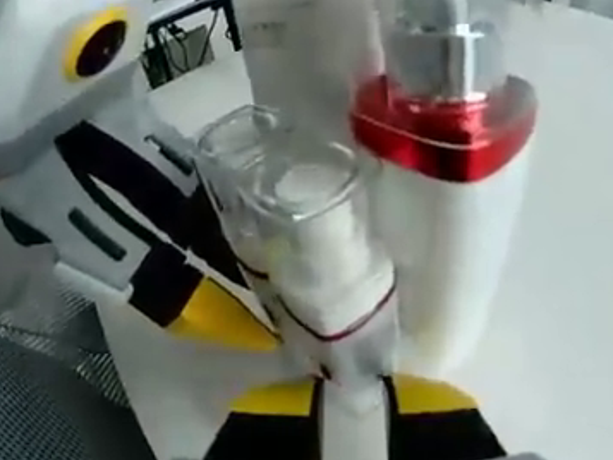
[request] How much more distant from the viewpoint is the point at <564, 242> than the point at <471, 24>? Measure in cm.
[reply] 12.5 centimeters farther.
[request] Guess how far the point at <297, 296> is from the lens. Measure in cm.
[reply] The point at <297, 296> sits about 8.8 centimeters away.
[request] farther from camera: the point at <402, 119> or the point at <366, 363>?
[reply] The point at <366, 363> sits farther back.
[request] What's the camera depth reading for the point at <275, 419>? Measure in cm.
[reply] Somewhere near 8.1 centimeters.
